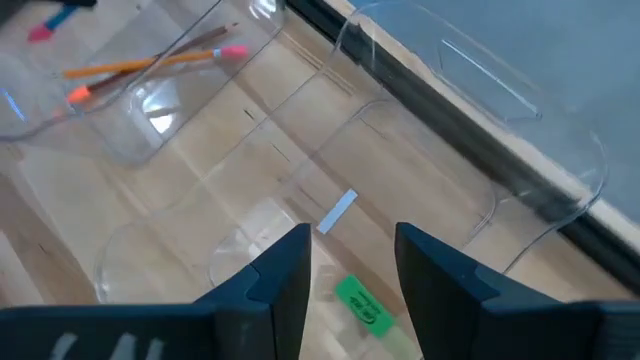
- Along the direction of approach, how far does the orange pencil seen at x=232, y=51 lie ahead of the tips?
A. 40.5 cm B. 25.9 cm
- B. 25.9 cm
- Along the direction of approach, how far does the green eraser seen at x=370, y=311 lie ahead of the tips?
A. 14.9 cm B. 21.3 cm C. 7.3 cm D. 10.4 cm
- D. 10.4 cm
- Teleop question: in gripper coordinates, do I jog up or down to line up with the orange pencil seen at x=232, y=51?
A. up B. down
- A. up
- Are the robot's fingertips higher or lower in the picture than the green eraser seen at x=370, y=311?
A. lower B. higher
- B. higher
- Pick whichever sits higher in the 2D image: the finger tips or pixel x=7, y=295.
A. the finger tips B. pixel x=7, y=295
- A. the finger tips
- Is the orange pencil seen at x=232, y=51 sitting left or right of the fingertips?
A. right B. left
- B. left
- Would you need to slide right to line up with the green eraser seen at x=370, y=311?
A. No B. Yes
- B. Yes
